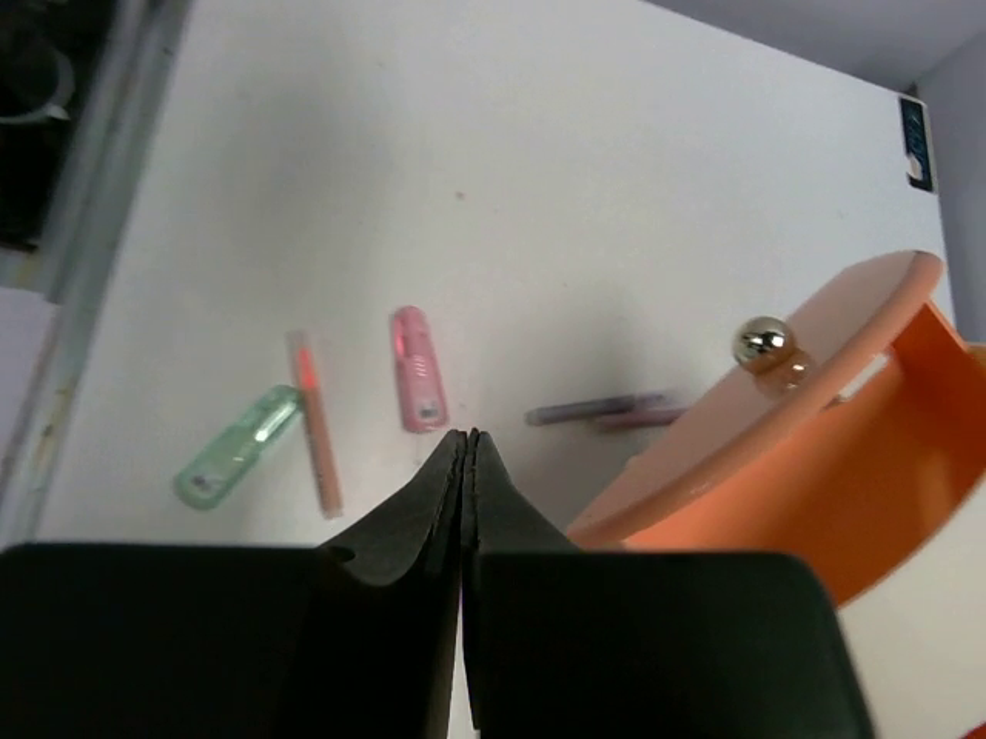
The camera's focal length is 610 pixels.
Q: Sweeping your eyes left to right across the picture, which one do you see second, the translucent green plastic marker at (x=207, y=481) or the pink marker at (x=419, y=377)?
A: the pink marker
Q: If the wrist camera rolled 180 degrees about its lens axis, on which side of the pink marker at (x=419, y=377) would the translucent green plastic marker at (x=207, y=481) appear, left or right?
A: right
